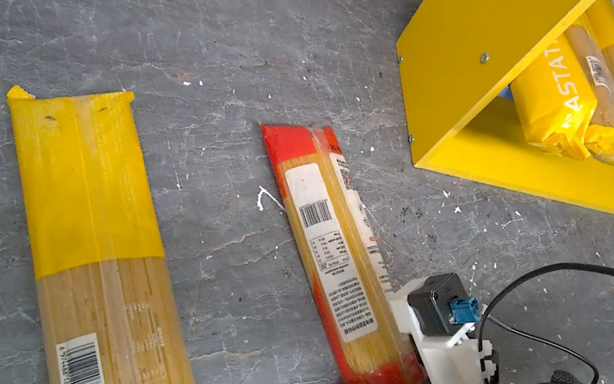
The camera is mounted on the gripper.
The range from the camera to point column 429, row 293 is 24.2 cm.
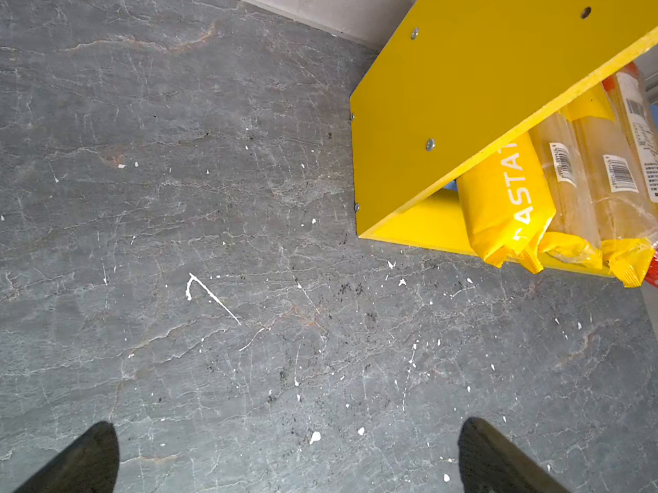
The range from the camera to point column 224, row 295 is 34.5 cm.
